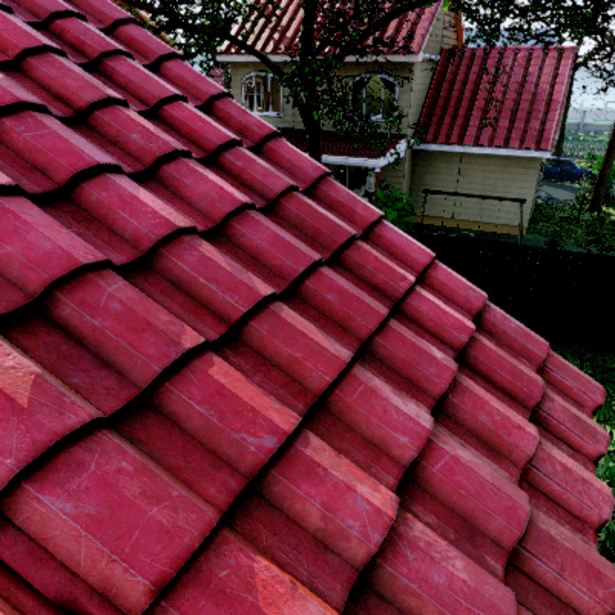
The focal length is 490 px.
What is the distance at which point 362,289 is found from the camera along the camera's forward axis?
2984 millimetres

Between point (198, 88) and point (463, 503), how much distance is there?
130 inches

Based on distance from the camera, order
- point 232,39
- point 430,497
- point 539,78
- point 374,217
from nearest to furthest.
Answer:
point 430,497 < point 374,217 < point 232,39 < point 539,78

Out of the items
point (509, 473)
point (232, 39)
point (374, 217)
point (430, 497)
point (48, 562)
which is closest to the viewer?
point (48, 562)

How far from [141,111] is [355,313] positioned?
6.18ft

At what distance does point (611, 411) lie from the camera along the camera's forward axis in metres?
9.05

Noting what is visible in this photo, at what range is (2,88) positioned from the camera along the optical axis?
249cm

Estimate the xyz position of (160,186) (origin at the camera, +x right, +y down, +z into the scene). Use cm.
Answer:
(-78, -63, 274)

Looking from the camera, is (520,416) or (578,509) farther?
(520,416)

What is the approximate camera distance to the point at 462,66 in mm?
21092

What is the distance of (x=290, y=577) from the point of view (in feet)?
4.74

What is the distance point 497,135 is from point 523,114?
50.6 inches

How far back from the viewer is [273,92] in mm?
24936

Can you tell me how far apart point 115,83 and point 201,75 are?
75cm

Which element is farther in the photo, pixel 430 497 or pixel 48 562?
pixel 430 497

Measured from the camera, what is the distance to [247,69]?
21.9 meters

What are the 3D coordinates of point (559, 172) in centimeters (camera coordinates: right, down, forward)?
(1564, -822, 3089)

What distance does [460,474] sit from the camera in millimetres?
2070

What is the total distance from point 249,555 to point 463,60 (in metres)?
23.5

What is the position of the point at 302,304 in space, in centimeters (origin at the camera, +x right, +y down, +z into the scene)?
(-2, 0, 259)

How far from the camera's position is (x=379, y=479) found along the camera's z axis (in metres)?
1.93

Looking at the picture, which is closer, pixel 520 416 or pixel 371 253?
pixel 520 416

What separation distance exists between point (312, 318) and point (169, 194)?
3.34ft
